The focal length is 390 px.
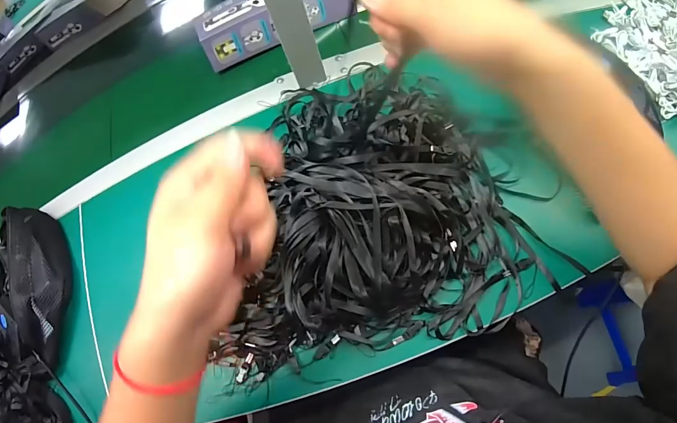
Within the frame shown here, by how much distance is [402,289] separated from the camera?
14.67 inches

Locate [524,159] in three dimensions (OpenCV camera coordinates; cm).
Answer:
(21.9, -6.3, 42.7)

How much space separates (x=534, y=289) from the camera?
37.4cm

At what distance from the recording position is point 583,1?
0.465m

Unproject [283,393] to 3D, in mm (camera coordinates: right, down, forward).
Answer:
(-60, 190, 379)

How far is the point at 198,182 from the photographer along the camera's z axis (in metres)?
0.214

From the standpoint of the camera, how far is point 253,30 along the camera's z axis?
0.505 meters

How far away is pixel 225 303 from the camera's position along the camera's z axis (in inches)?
9.13

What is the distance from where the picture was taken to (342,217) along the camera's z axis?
14.78 inches

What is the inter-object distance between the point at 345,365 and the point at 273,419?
29.5 cm

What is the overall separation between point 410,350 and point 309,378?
0.107 m

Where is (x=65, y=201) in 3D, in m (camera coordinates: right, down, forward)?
(-0.429, -0.017, 0.507)

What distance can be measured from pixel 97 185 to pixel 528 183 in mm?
578

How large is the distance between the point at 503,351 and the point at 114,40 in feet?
2.955

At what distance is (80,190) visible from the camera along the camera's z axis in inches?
19.99

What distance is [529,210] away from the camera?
0.400 metres
